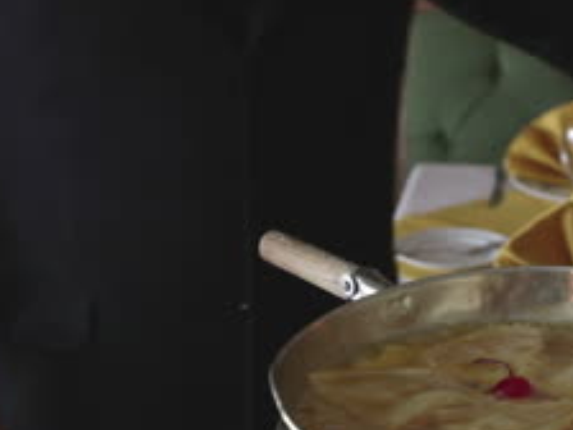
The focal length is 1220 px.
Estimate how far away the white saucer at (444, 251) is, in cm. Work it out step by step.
Opposite edges: (395, 241), (507, 241)
Real size ~ 14.6 cm
Size in pixels = 507 - 395 = 112 px
Distance = focal length * real size / size in pixels = 1220 * 14.6 / 112 = 159.0 cm
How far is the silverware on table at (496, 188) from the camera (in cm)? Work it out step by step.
Opposite edges: (501, 165), (493, 206)
Real size ~ 6.5 cm
Size in pixels = sqrt((501 - 493)**2 + (206 - 165)**2) = 42 px
Distance = focal length * real size / size in pixels = 1220 * 6.5 / 42 = 188.8 cm
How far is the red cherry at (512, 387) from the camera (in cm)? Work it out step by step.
Opposite edges: (491, 390), (533, 390)
Real size ~ 2.4 cm
Size in pixels = 533 - 491 = 42 px
Distance = focal length * real size / size in pixels = 1220 * 2.4 / 42 = 69.7 cm
